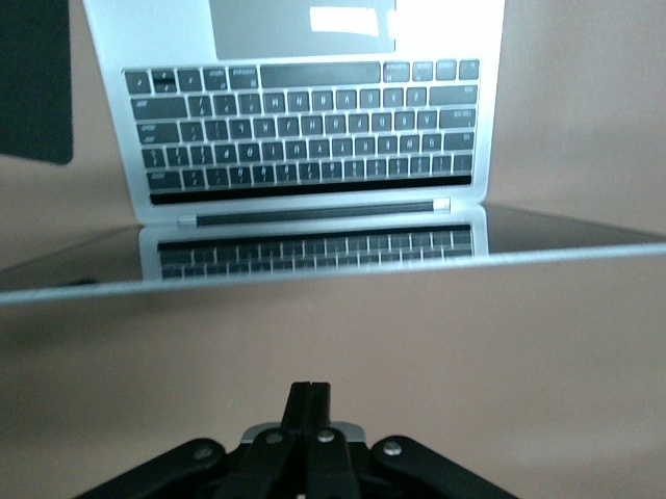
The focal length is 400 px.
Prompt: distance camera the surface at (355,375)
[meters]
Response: Maybe 0.421 meters.

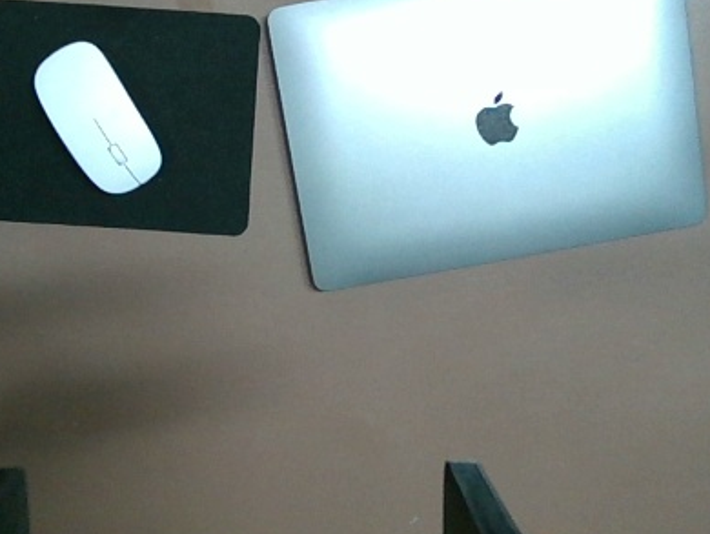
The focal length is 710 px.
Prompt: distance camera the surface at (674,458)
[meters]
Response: Maybe 0.600 meters.

